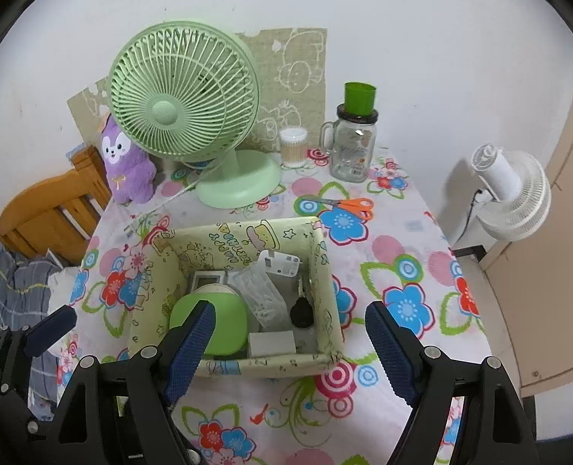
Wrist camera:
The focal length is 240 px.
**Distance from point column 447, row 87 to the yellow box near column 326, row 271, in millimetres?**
approximately 572 mm

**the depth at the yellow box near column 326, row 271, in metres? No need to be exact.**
approximately 0.21 m

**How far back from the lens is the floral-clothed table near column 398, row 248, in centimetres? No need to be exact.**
approximately 34 cm

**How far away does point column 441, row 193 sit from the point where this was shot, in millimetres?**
approximately 681 mm

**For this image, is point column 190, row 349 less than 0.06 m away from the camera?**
no

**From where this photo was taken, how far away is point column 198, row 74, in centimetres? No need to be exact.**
approximately 19 cm

